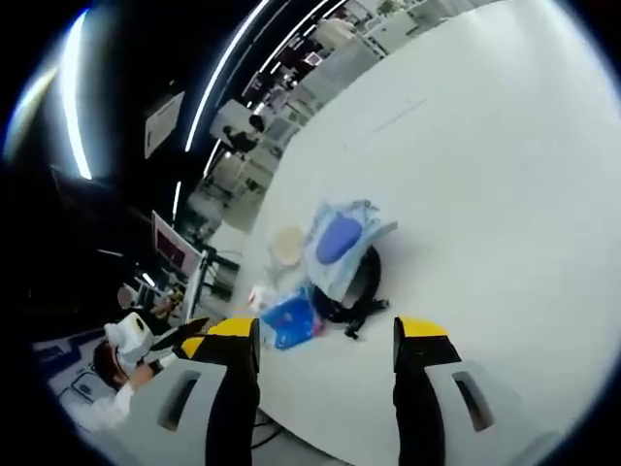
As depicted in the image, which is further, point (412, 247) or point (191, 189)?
point (191, 189)

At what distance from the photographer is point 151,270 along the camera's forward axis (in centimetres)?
325.4

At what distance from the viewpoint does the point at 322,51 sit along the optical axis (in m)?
2.361

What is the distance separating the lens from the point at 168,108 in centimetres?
208.0

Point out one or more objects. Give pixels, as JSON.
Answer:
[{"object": "seated person", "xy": [116, 374]}]

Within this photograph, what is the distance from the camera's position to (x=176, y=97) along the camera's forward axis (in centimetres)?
209.0

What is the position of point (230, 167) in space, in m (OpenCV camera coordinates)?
(-2.332, -1.515, 4.713)

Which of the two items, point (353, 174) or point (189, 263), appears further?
point (189, 263)

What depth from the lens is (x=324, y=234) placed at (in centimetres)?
33.9

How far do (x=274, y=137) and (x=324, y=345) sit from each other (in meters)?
3.065

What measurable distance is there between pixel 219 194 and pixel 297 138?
475.4 centimetres

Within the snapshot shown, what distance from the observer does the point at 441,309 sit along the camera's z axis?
15.9 cm

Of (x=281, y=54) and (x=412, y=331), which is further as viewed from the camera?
(x=281, y=54)

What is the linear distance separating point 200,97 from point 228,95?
1026 mm

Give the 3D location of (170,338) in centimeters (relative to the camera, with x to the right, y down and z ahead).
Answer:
(-26.6, 19.5, 24.6)

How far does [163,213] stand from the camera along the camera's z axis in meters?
4.299

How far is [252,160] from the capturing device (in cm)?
362.7

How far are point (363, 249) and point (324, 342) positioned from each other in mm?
146
